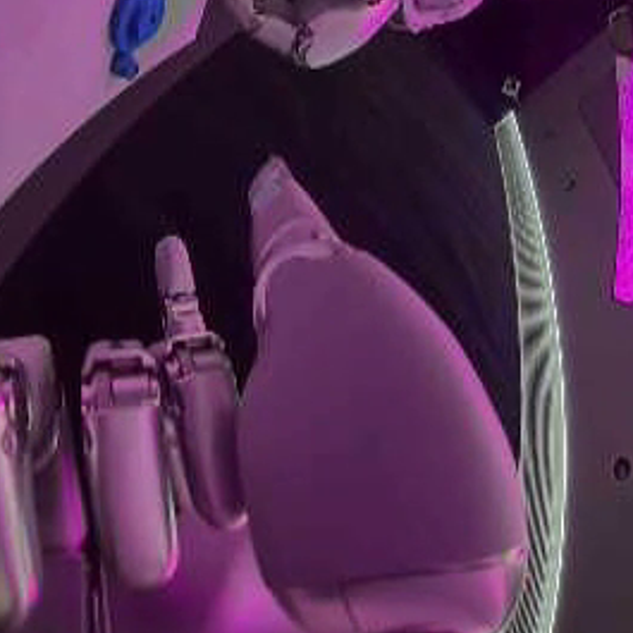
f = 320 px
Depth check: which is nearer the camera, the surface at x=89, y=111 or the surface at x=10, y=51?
the surface at x=10, y=51
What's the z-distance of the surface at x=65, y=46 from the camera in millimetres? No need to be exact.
141 mm
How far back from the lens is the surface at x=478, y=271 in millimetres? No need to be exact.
1575 mm
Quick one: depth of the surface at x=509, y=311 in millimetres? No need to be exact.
1738 mm
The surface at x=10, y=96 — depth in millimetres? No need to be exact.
117 mm
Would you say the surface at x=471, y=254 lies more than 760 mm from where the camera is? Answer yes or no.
yes
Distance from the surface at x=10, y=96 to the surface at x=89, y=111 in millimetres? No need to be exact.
106 mm
